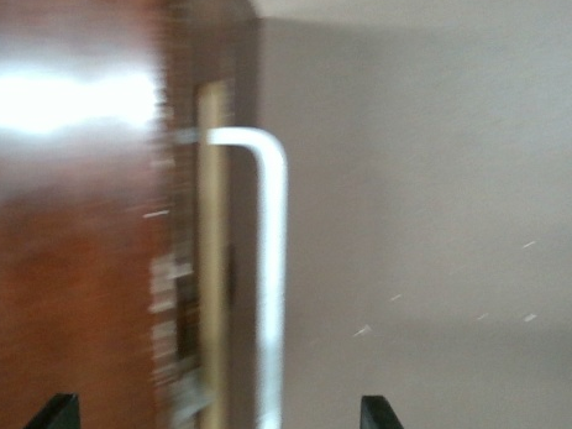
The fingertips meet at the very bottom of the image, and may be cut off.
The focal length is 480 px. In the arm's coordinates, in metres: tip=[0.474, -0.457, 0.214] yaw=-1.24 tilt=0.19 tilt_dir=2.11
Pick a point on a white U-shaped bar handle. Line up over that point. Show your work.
White U-shaped bar handle: pixel (272, 203)
Spot straight below the gripper: (287, 281)
Gap right in the picture ≈ 0.009 m, ignoring height (the point only appears left of the landing spot because of the viewpoint)
Gap up in the picture ≈ 0.071 m
Picture right, in the arm's axes = (cos(yaw), sin(yaw)) = (cos(-1.24), sin(-1.24)) = (0.325, -0.946)
Picture up, in the arm's axes = (-sin(yaw), cos(yaw)) = (0.946, 0.325)
Move = gap right × picture right + gap up × picture up = 0.009 × (0.325, -0.946) + 0.071 × (0.946, 0.325) = (0.070, 0.015) m
New position = tip + move = (0.474, -0.457) + (0.070, 0.015) = (0.544, -0.442) m
Length of the move = √(0.070² + 0.015²) = 0.072 m
Lined up before moving (within 0.02 m)? 0.072 ≥ 0.02, so no
